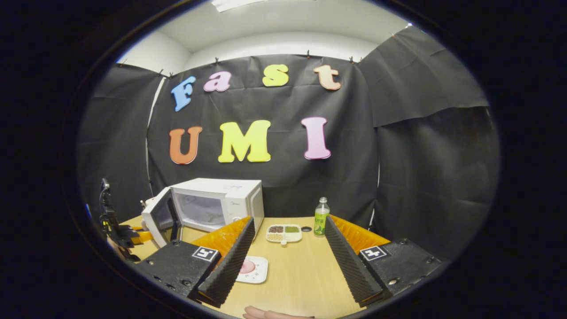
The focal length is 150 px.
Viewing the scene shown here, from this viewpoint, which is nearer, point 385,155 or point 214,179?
point 385,155

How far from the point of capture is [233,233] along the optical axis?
0.11m

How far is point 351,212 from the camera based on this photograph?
81.6 cm

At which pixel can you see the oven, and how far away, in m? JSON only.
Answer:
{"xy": [217, 204], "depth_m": 0.765}

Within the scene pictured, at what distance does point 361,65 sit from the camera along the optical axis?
78.4 cm

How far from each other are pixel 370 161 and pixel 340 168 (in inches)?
8.13

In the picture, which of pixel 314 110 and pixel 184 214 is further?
pixel 314 110

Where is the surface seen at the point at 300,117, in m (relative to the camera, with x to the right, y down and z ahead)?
(0.101, -0.327, 0.867)

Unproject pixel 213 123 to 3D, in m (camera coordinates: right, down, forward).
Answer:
(-0.496, -0.302, 0.863)

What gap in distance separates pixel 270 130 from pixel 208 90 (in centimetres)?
63.9

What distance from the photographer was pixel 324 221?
0.52 metres

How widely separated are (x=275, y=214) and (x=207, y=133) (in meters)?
0.77

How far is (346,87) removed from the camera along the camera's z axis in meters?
0.80

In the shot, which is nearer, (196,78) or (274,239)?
(274,239)

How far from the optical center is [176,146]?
817 mm

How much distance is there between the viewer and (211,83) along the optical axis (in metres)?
0.84

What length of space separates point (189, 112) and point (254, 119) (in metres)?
0.52

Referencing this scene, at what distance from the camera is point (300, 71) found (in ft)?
2.84
